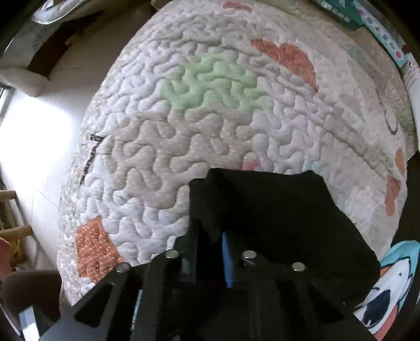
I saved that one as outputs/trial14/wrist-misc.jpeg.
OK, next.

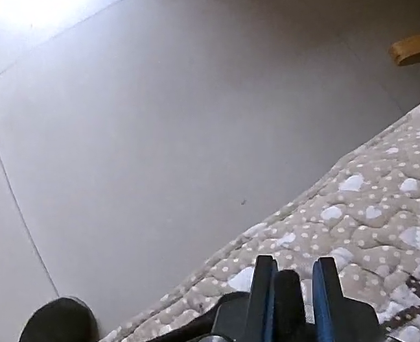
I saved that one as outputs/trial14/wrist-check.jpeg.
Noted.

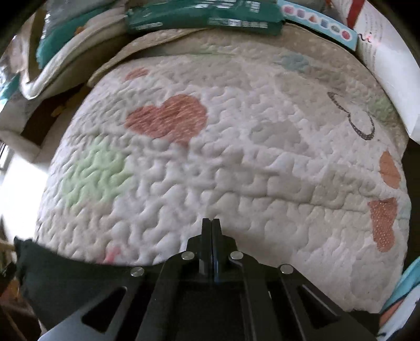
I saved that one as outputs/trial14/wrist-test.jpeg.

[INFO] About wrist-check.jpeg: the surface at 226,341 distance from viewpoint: 3.2 in
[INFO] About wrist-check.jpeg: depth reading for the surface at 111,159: 23.0 in
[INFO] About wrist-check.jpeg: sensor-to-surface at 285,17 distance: 25.2 in
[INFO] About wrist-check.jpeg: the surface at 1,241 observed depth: 22.0 in
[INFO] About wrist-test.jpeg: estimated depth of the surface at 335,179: 4.8 in
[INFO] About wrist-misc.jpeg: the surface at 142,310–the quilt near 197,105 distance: 5.8 in
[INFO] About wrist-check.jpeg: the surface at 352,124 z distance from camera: 22.6 in
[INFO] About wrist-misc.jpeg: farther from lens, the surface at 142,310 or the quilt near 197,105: the quilt near 197,105
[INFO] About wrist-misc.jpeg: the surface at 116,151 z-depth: 5.2 in
